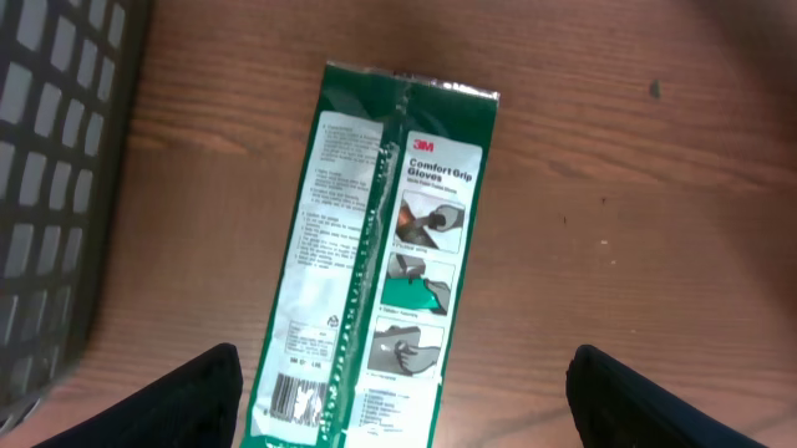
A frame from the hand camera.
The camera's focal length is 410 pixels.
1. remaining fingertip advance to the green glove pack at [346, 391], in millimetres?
144 millimetres
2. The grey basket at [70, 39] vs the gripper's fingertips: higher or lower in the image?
higher
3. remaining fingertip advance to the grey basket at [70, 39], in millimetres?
167 millimetres
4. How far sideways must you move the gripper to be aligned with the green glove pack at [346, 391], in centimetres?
left: 4.1 centimetres
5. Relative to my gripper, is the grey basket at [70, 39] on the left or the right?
left
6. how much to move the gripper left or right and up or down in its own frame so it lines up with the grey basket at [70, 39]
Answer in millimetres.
left: 179 millimetres, up: 67 millimetres
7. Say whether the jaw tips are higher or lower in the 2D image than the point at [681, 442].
higher
